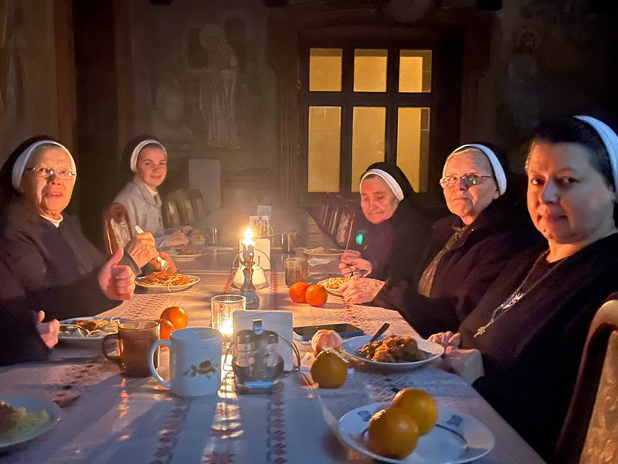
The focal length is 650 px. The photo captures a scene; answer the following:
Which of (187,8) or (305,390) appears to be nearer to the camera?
(305,390)

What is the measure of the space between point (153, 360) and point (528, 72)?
272 inches

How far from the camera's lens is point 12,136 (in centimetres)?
464

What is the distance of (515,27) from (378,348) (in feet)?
21.6

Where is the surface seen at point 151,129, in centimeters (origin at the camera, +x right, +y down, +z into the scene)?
(-175, -114, 713)

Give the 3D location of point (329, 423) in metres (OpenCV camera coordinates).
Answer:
(0.04, 0.39, 1.32)

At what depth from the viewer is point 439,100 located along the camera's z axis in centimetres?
788

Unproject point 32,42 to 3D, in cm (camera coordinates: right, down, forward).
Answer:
(-225, -154, 518)

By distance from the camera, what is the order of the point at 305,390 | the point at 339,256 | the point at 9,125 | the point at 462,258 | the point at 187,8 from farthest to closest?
the point at 187,8 > the point at 9,125 > the point at 339,256 > the point at 462,258 > the point at 305,390

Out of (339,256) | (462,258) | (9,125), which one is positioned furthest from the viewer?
(9,125)

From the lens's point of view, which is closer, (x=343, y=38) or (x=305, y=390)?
(x=305, y=390)

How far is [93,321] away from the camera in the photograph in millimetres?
2037

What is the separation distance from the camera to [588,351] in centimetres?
141

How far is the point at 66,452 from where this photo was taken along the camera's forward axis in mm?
1158

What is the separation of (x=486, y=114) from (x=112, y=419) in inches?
269

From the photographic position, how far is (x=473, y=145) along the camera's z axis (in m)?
2.91

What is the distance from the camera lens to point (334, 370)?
1.54 metres

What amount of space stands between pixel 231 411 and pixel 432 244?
7.11 ft

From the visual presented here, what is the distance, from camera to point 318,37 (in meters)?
7.66

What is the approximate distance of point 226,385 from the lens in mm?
1546

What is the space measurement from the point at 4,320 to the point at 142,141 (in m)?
3.22

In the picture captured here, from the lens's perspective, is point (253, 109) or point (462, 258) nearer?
point (462, 258)

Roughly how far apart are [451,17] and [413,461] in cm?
689
